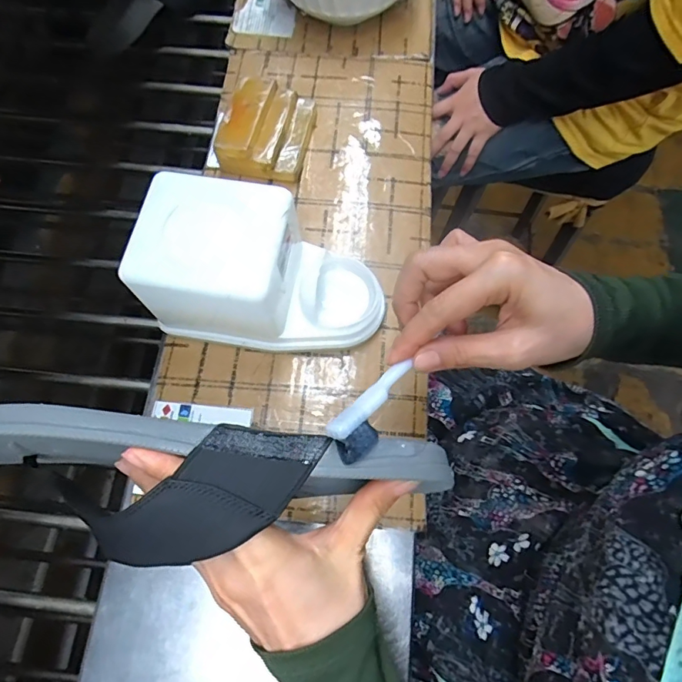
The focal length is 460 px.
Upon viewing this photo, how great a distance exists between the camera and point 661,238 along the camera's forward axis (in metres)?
1.38

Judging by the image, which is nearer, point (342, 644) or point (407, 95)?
point (342, 644)

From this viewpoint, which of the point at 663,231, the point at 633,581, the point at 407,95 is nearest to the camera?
the point at 633,581

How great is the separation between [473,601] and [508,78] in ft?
1.95

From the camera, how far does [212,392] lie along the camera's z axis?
39.4 centimetres

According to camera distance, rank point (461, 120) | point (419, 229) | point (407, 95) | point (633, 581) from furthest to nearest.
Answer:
1. point (461, 120)
2. point (407, 95)
3. point (419, 229)
4. point (633, 581)

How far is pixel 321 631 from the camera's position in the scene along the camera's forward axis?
219mm

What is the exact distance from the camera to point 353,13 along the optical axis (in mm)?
515

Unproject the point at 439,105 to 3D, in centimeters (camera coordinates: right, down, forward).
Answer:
(13.5, -32.1, 63.0)

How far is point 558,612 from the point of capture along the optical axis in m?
0.23

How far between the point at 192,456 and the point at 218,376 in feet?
0.62

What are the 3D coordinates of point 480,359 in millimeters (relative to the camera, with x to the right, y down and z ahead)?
(77, 10, 253)

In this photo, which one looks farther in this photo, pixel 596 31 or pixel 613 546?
pixel 596 31

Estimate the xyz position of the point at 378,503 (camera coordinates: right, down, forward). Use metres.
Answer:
(0.020, 0.085, 0.242)

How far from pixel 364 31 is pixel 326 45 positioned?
0.160 feet

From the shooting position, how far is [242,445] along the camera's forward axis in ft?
0.73

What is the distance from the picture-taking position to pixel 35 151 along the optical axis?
3.364 ft

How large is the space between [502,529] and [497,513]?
1.2 centimetres

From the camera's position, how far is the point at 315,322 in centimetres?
39.0

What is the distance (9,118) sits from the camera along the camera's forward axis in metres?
0.97

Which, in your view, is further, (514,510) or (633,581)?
(514,510)

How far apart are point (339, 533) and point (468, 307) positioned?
0.449 ft

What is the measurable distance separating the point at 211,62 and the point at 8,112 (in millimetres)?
624
